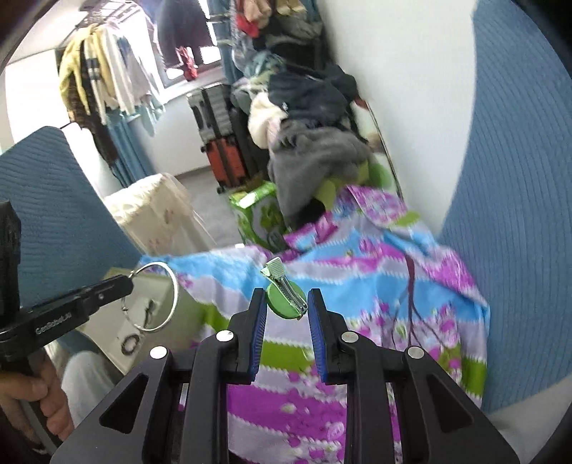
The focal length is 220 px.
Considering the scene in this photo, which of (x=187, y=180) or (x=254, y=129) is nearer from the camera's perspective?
(x=254, y=129)

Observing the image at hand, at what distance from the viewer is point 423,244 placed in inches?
13.94

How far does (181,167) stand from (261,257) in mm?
2182

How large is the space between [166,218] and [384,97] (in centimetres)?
89.2

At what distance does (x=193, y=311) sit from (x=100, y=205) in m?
0.37

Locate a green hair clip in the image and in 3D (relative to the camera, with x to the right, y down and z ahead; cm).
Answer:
(286, 299), at (0.1, 3.5, 12.3)

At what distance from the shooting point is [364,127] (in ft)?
2.40

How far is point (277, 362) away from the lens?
28.6cm

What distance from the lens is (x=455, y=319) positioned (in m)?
0.24

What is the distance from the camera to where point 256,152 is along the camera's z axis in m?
1.36

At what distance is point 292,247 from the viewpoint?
2.287ft

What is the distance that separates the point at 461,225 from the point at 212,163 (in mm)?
1600

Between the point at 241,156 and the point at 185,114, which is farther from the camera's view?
the point at 185,114

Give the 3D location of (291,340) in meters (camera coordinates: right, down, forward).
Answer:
(0.012, 0.156, 0.310)

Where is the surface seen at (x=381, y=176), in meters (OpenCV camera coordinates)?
(0.336, -0.211, 0.681)

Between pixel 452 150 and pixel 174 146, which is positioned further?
pixel 174 146

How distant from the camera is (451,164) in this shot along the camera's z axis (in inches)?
13.88

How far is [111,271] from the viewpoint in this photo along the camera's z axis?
38.0 cm
